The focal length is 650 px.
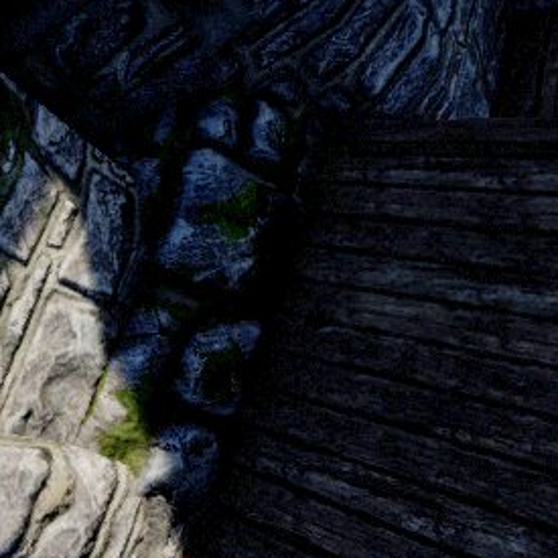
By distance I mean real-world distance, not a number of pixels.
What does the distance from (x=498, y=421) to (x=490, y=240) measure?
36.7 inches

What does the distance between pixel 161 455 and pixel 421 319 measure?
1.56m

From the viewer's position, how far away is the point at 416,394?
11.8ft

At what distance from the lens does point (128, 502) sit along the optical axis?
3.50 m

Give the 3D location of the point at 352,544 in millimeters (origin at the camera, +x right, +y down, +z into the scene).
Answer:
(319, 1235, 3493)

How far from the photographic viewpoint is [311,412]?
3.82 m

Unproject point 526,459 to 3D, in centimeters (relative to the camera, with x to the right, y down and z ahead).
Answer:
(108, 76, 329)

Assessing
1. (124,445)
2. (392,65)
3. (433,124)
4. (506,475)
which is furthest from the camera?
(392,65)

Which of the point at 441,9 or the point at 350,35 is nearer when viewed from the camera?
the point at 350,35

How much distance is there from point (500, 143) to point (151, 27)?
2.13m

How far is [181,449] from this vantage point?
3615mm

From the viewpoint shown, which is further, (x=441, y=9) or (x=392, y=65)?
(x=441, y=9)

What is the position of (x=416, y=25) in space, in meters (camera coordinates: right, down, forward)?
(0.99, -1.86, 4.62)

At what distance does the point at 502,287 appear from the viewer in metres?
3.60

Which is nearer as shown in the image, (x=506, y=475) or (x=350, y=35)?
(x=506, y=475)

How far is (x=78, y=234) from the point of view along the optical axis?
10.6 ft

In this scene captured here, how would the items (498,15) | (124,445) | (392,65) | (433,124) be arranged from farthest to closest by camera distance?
1. (498,15)
2. (392,65)
3. (433,124)
4. (124,445)

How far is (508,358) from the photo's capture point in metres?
3.48

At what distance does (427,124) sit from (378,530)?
2286 mm

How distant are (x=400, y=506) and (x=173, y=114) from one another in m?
2.47

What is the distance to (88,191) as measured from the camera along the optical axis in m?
3.31

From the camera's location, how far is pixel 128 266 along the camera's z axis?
358 centimetres

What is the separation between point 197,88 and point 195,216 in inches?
34.8
